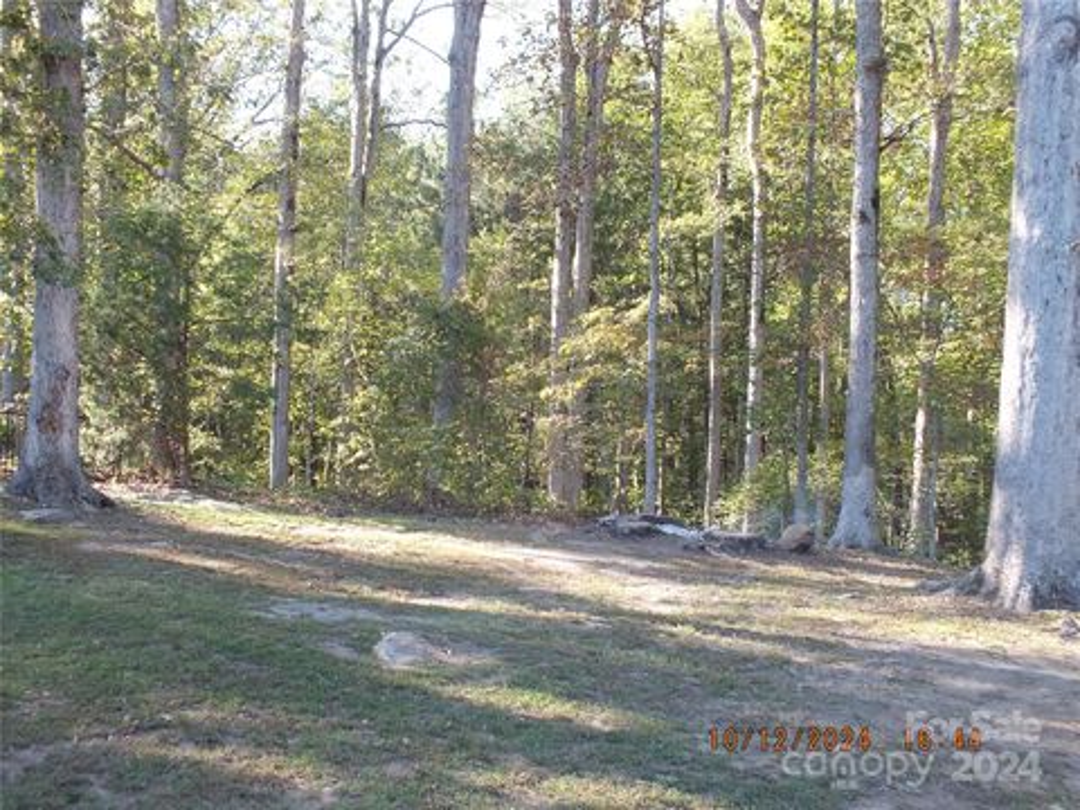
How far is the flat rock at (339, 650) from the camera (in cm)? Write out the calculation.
Opposite edges: (321, 644), (358, 658)
True span ≈ 22.4 cm
Span in the image = sqrt((358 - 321)^2 + (658 - 644)^2) = 40 px
Focal length ≈ 950 px
Depth = focal length * true span / span in the image = 950 * 22.4 / 40 = 532.0 cm
